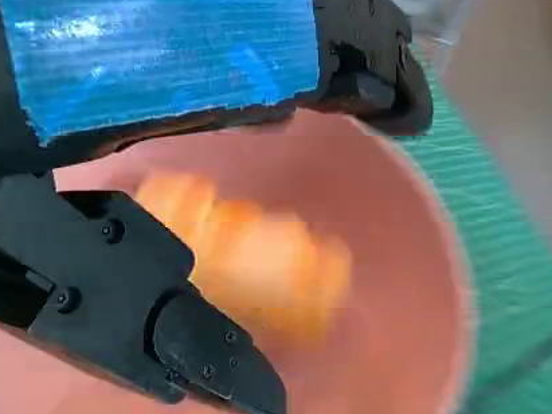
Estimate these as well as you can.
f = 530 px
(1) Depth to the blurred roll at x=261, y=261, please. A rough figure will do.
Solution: 20 cm
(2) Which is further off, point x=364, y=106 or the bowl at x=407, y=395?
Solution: the bowl at x=407, y=395
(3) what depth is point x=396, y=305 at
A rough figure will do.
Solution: 23 cm
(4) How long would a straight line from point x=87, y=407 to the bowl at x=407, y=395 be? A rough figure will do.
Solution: 11 cm
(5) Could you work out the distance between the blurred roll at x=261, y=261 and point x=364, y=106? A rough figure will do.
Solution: 11 cm
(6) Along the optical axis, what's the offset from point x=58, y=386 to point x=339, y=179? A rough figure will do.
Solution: 7 cm
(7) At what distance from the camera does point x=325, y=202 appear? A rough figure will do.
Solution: 26 cm
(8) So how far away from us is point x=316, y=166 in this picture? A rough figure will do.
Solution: 26 cm
